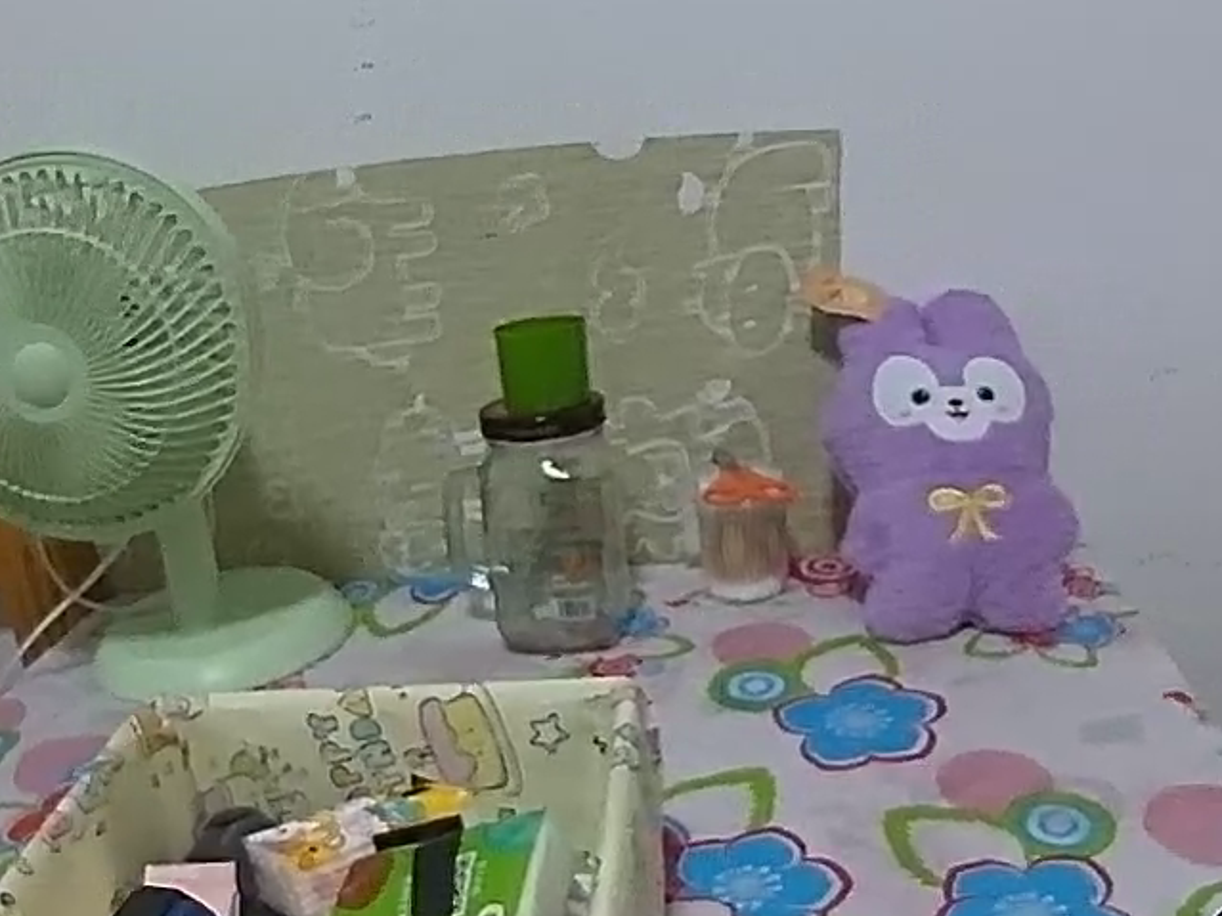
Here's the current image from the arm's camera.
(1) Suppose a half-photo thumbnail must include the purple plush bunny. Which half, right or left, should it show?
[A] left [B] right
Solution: [B]
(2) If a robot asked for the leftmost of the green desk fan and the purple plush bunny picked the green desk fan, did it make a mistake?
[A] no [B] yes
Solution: [A]
